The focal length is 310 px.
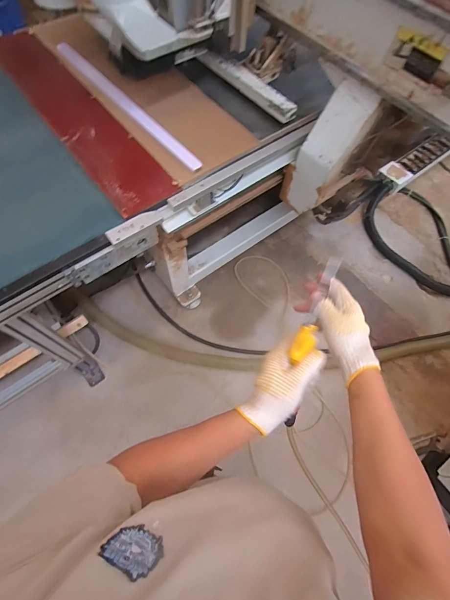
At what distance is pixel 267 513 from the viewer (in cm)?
39.4

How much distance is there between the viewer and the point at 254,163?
118.3cm

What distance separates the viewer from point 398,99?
92.4cm

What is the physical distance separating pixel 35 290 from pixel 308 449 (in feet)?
4.326

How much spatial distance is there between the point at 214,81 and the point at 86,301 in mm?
1182

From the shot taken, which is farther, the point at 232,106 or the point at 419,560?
the point at 232,106

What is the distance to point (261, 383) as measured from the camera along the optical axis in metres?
0.442

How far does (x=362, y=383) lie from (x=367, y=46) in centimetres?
102.9

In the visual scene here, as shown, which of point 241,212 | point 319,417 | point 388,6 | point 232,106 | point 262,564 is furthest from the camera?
point 241,212

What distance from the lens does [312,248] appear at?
1.848 m

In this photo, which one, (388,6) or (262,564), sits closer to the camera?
(262,564)

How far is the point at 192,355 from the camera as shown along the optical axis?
1.559 m

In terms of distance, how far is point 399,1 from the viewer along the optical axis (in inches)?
31.88

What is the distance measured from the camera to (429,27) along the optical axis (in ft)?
2.584

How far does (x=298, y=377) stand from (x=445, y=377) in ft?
4.918

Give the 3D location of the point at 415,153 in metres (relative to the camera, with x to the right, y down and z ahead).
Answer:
(1.246, -0.958, 2.025)

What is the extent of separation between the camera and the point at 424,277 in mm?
1797

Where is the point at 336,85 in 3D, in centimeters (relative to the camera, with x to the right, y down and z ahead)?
(38.7, -74.4, 107.7)

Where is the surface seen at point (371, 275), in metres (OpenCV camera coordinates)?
(0.856, -0.142, 1.815)

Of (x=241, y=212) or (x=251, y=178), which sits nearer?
(x=251, y=178)

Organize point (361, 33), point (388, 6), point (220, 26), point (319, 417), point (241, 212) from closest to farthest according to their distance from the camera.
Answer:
1. point (388, 6)
2. point (361, 33)
3. point (220, 26)
4. point (319, 417)
5. point (241, 212)

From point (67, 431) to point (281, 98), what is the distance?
65.26 inches

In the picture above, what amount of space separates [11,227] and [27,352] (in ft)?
1.761
